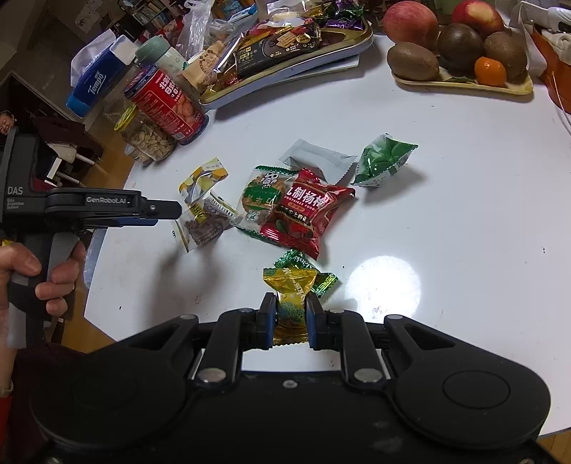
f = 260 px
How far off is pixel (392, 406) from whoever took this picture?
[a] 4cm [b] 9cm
[a]
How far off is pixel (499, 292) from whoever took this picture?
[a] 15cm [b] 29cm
[a]
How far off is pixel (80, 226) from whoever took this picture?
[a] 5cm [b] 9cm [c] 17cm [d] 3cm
[c]
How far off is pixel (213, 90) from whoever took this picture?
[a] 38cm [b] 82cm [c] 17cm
[a]
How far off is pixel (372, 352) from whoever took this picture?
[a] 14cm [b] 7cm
[b]
